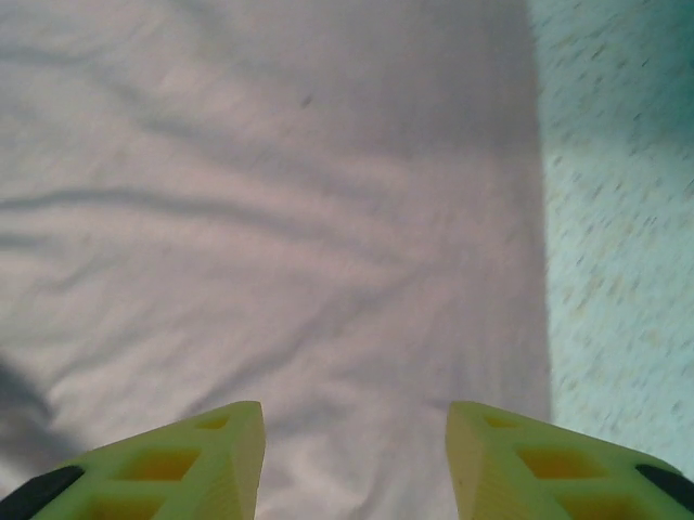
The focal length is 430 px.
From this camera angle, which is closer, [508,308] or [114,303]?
[508,308]

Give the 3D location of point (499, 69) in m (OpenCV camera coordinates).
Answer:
(0.072, -0.093, 0.201)

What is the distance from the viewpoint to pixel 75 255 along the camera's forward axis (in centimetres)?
25.1

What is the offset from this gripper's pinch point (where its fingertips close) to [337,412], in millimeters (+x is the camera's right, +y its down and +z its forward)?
(-7, 42, 127)

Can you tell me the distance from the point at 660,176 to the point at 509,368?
0.11 metres

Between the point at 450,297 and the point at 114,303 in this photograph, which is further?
the point at 114,303

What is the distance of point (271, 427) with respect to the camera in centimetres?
22.7

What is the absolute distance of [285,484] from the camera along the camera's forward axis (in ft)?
0.74

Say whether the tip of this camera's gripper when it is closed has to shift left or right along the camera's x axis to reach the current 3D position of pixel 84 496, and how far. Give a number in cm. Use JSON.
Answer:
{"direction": "left", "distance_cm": 3.8}

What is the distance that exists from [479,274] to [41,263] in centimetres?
25.6

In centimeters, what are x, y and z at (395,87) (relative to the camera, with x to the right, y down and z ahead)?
(2.3, -8.9, 21.1)

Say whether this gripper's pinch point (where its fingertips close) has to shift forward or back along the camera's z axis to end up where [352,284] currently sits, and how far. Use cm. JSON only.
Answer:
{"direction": "forward", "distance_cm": 12.5}

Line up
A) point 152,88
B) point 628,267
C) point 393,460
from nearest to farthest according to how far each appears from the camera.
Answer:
point 628,267 < point 393,460 < point 152,88

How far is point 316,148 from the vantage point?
22.0cm

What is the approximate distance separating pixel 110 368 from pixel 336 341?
0.454ft

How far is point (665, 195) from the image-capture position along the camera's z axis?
0.19m

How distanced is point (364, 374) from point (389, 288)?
0.05 metres

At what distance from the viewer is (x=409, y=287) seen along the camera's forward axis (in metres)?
0.21

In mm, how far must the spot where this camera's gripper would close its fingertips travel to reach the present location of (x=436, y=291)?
125

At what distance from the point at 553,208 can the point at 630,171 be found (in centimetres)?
3.7

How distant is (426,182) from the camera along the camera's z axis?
0.687 feet

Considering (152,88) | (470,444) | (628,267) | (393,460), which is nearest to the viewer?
(470,444)

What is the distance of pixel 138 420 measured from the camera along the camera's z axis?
244 mm

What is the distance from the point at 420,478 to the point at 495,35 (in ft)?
0.72

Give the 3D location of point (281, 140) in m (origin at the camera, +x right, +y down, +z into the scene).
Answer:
(-0.035, -0.066, 0.224)

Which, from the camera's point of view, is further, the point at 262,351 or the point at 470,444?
the point at 262,351

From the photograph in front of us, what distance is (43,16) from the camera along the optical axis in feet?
0.83
